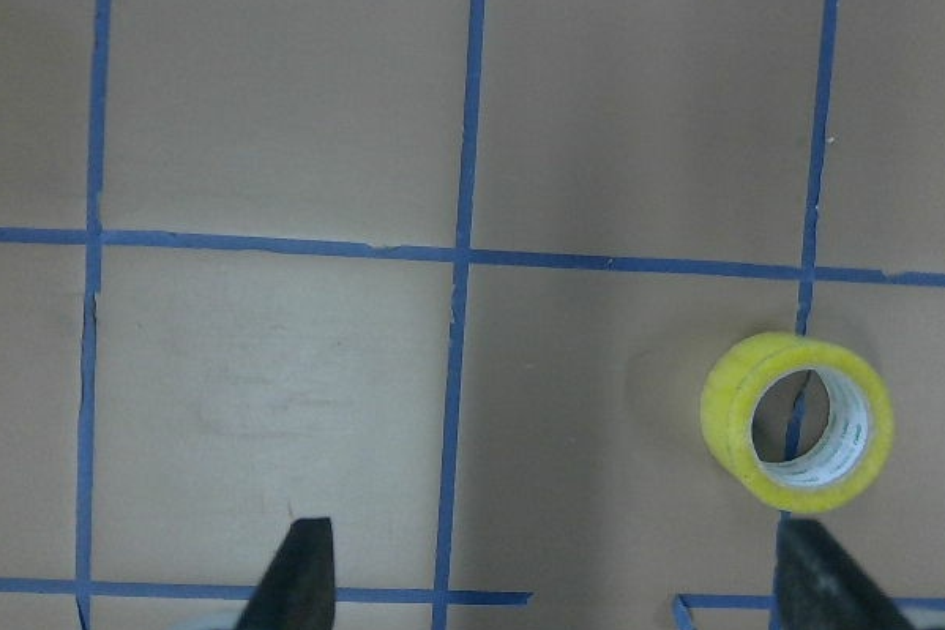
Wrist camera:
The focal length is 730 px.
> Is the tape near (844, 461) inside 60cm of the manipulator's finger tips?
Yes
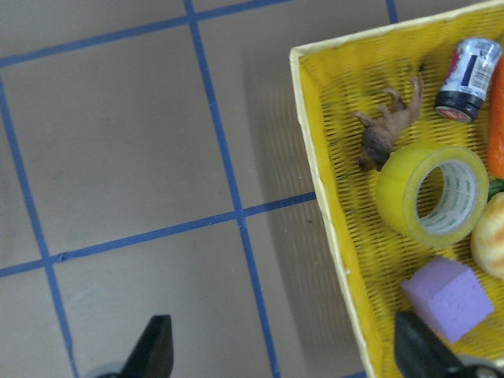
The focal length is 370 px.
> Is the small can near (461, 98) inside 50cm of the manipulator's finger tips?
Yes
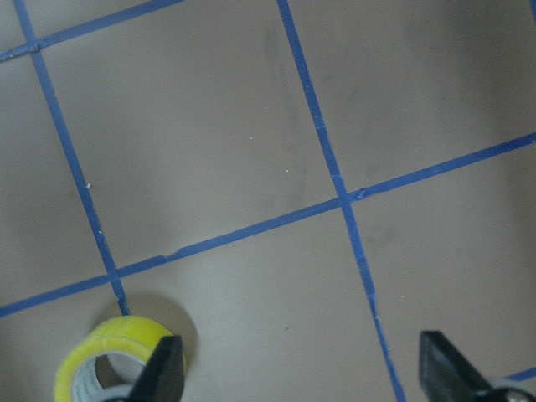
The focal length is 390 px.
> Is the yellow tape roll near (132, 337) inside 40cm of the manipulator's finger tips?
Yes
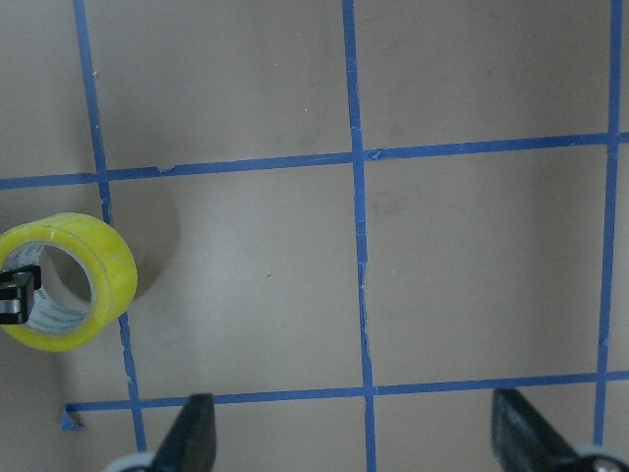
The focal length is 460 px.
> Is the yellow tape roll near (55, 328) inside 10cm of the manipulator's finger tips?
No
